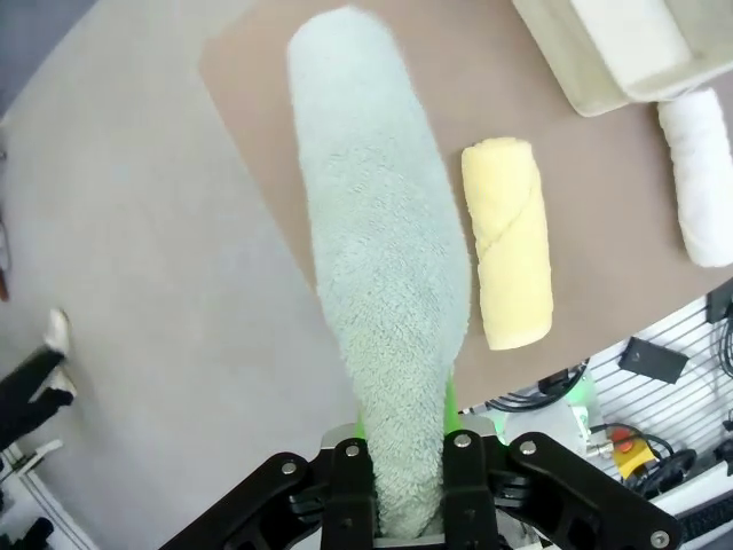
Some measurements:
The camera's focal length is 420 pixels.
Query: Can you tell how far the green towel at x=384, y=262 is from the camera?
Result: 0.13m
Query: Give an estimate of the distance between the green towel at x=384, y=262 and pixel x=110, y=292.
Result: 1.89m
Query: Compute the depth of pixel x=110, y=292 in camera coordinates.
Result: 1.62m
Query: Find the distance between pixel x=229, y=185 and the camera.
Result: 1.39m
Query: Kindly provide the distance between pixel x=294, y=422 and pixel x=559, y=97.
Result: 1.58m
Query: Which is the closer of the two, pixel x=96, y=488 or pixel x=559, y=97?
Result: pixel x=559, y=97
